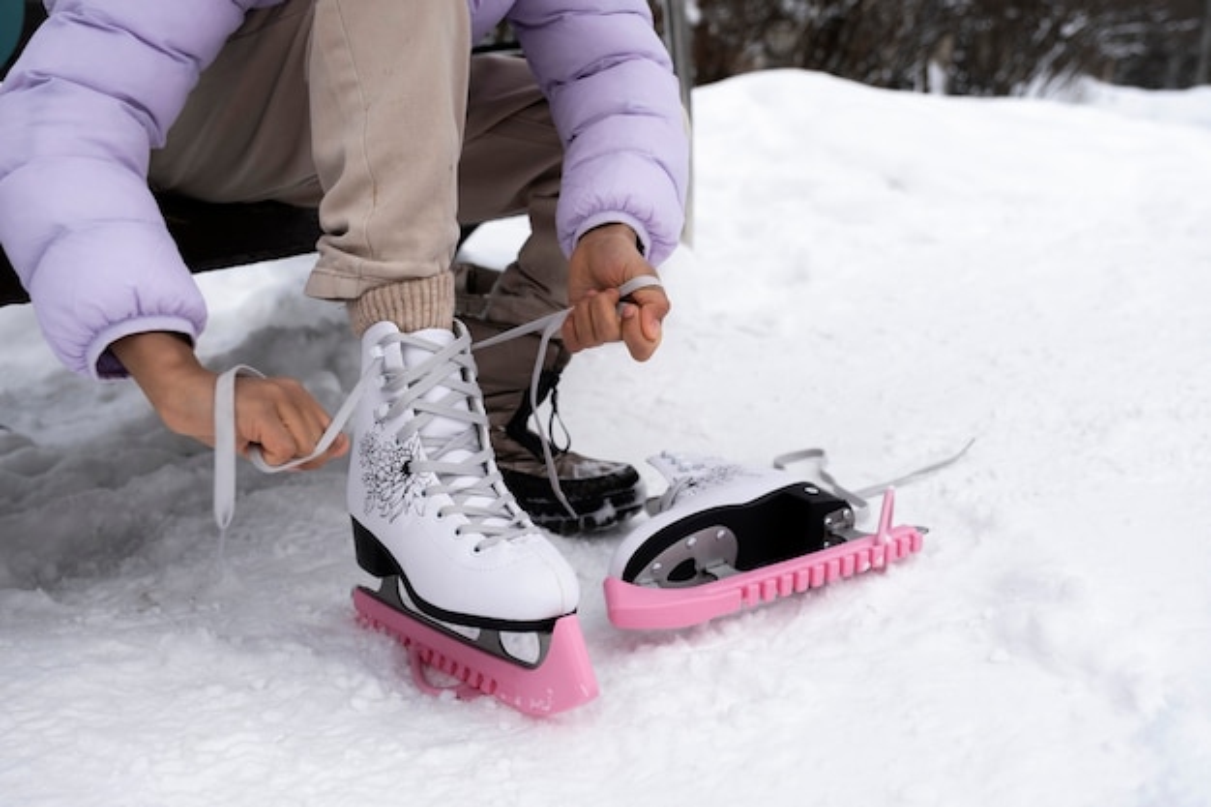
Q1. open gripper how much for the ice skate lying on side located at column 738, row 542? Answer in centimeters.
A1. Close to 11.2 cm.

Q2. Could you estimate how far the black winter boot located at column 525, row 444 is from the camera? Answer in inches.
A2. Roughly 66.9 in.

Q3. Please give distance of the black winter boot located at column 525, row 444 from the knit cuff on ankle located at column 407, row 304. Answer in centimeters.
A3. Around 38.3 cm, point to point.

